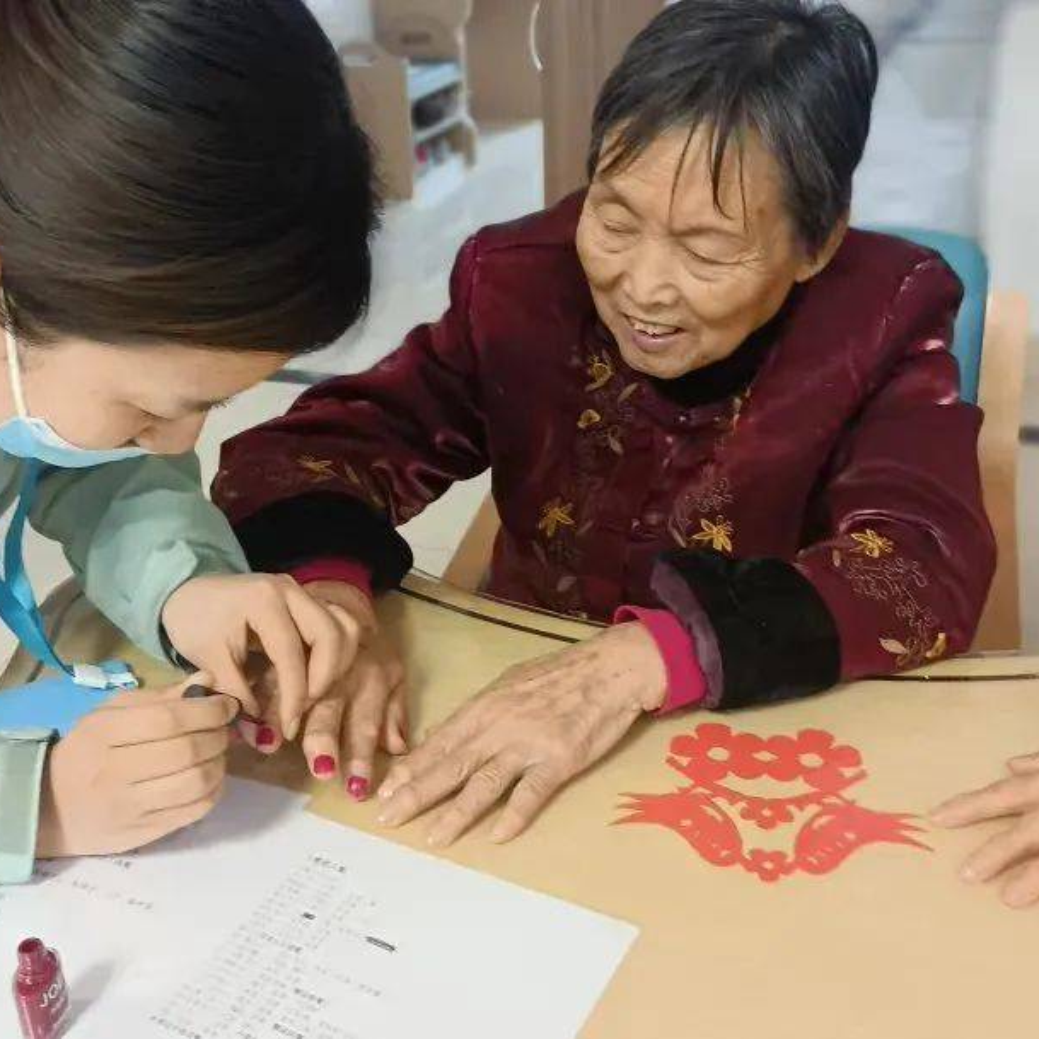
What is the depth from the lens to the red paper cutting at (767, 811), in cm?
80.0
